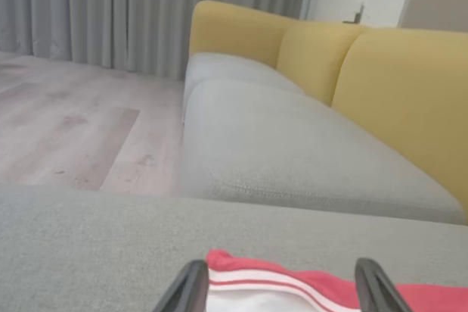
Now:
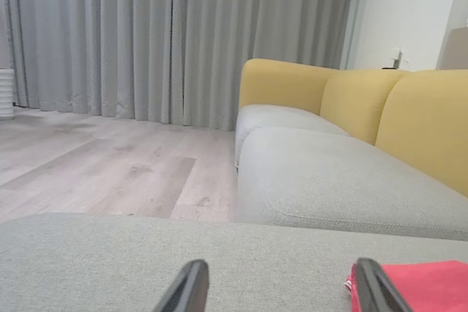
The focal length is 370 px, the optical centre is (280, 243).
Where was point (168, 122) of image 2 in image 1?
[110, 66]
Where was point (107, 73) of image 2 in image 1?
[38, 5]
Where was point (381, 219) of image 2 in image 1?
[331, 191]
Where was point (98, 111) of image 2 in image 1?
[29, 50]
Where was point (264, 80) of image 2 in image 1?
[216, 26]
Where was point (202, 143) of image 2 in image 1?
[147, 92]
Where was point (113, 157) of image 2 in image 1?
[44, 105]
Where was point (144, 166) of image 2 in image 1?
[79, 116]
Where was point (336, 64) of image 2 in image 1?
[295, 12]
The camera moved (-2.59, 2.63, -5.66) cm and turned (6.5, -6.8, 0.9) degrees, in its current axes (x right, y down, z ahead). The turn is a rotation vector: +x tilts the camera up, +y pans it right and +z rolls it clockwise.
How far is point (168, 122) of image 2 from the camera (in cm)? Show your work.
In image 1: (110, 66)
Lens distortion: small
With the camera's turn undone = (110, 66) rotated by (-6.5, 6.8, -0.9) degrees = (165, 124)
Parallax in x = 165 - 168 = -3 px, too small to triangulate
Estimated depth ≈ 362.8 cm
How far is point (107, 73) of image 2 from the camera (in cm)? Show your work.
In image 1: (38, 5)
Lens distortion: too large to triangulate
Estimated depth ≈ 339.1 cm
